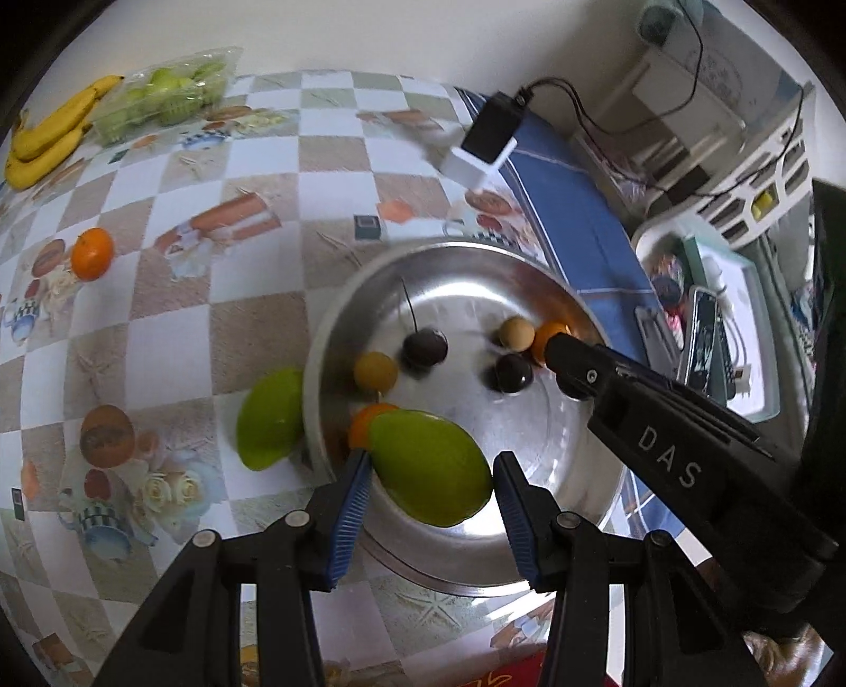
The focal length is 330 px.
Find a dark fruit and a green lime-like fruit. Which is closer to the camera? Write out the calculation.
Dark fruit: pixel (424, 349), depth ≈ 19.6 cm
Green lime-like fruit: pixel (268, 430), depth ≈ 14.0 cm
Comparison: 14.0 < 19.6
Answer: green lime-like fruit
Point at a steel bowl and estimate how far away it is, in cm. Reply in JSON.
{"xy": [465, 287], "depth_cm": 23.5}
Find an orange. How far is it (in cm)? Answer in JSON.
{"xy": [357, 437], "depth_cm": 15.6}
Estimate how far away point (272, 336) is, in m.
0.184
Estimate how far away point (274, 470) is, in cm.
16.3
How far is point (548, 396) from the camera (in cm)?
24.1
